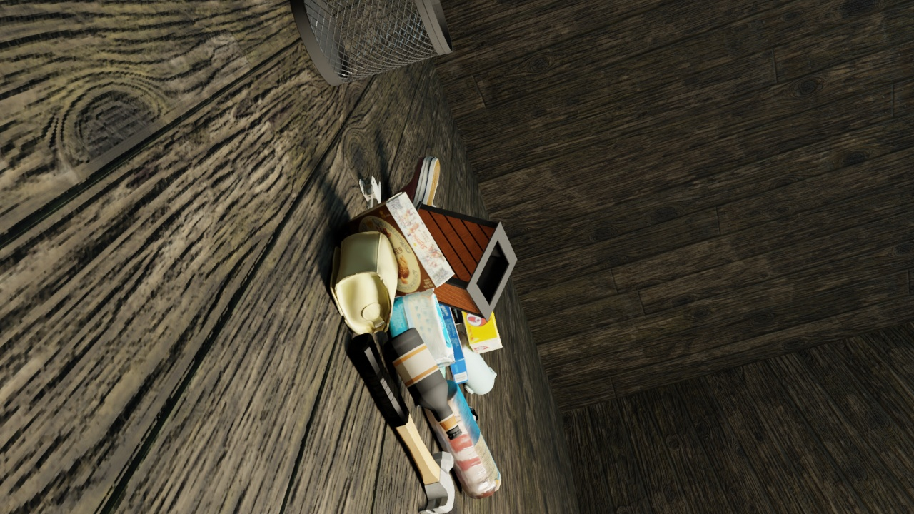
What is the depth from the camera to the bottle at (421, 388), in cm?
102.5
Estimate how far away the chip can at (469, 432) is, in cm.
118.3
